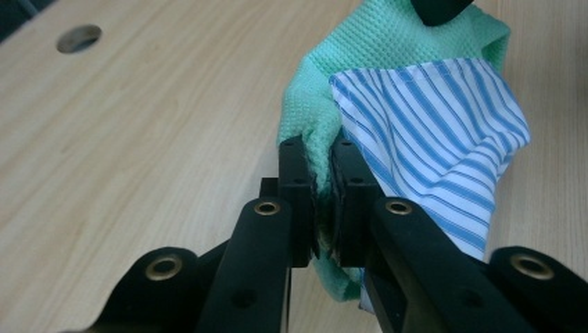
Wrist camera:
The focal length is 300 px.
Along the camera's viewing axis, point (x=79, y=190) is 23.2 centimeters out.
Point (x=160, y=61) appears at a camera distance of 30.0 centimeters.
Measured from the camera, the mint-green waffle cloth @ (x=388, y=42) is 13.6 centimeters away.
